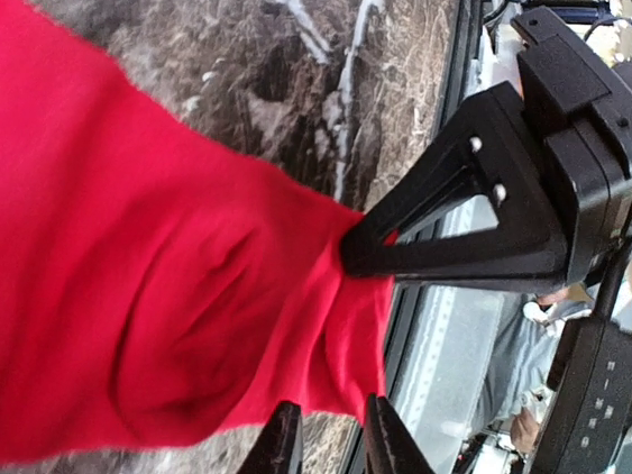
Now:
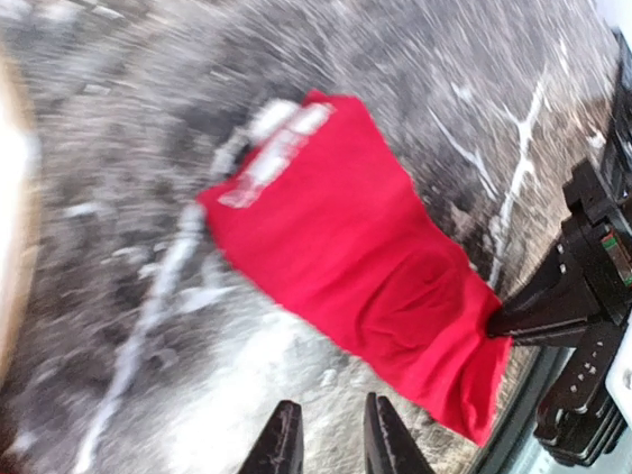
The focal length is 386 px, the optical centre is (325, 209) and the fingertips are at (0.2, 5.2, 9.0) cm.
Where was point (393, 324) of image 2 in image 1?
[180, 366]
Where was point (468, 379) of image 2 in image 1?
[338, 353]
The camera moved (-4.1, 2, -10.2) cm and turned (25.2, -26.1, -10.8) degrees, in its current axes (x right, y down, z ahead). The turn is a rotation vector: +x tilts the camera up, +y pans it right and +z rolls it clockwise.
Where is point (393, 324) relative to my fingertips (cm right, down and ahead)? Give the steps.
In image 1: (180, 366)
Lens distortion: significant, but it mostly cancels in the depth
With the camera's turn undone = (180, 366) rotated by (-25.2, 26.1, 10.8) degrees = (298, 572)
Shift in y = 572 − 324 = 248 px
Pixels from centre = 572 − 209 = 363 px
Depth = (focal length × move down − pixels from centre × move ahead) ÷ shift = (386 × 2 − 363 × (-10.2)) ÷ 248 = (772 − (-3702.6)) ÷ 248 = 4474.6 ÷ 248 = 18.0 cm
Right of the camera ≈ 3.3 cm
Down from the camera ≈ 5.6 cm
From the fingertips = (right, down, depth) − fingertips = (3.3, 5.6, 18.0) − (0.2, 5.2, 9.0) = (3.1, 0.4, 9.0) cm
Would closing now pinch that exact spot? no
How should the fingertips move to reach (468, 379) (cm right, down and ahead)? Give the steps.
In image 1: (338, 353)
Lens distortion: significant, but it mostly cancels in the depth
With the camera's turn undone = (338, 353) rotated by (-25.2, 26.1, 10.8) degrees = (509, 672)
Shift in y = 672 − 379 = 293 px
Pixels from centre = 672 − 209 = 463 px
Depth = (focal length × move down − pixels from centre × move ahead) ÷ shift = (386 × 2 − 463 × (-10.2)) ÷ 293 = (772 − (-4722.6)) ÷ 293 = 5494.6 ÷ 293 = 18.8 cm
Right of the camera ≈ 7.8 cm
Down from the camera ≈ 9.3 cm
From the fingertips = (right, down, depth) − fingertips = (7.8, 9.3, 18.8) − (0.2, 5.2, 9.0) = (7.6, 4.1, 9.8) cm
Would closing now pinch that exact spot? no
